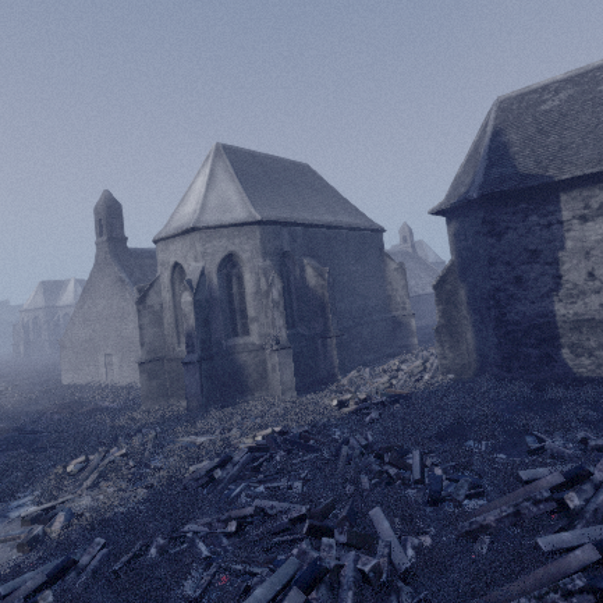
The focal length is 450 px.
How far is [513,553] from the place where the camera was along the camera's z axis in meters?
6.36

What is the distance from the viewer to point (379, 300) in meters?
25.7

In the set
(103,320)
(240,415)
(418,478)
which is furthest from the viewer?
(103,320)

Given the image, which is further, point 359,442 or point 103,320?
point 103,320

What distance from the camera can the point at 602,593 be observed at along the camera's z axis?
5.09 meters

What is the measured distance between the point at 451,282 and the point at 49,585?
15858mm

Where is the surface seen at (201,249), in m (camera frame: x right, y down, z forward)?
(-4.10, -2.23, 18.93)

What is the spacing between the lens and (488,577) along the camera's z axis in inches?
233

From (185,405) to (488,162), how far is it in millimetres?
15588

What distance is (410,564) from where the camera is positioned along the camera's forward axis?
6461mm

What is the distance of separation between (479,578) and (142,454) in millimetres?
10671

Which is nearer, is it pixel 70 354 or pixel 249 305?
pixel 249 305

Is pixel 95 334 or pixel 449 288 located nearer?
pixel 449 288

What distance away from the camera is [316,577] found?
6145 millimetres

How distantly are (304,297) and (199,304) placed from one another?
16.2ft

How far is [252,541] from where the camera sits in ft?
26.3

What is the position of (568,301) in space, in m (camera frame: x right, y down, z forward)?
(8.87, 0.00, 14.01)

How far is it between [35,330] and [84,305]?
5244 cm

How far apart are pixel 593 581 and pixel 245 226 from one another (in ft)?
53.8

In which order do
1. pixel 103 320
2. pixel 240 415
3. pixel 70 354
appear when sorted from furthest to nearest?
pixel 70 354
pixel 103 320
pixel 240 415

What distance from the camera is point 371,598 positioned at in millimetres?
5993

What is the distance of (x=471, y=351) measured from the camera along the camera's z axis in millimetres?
18227

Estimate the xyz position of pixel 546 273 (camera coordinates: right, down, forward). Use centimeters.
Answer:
(835, -95, 1437)
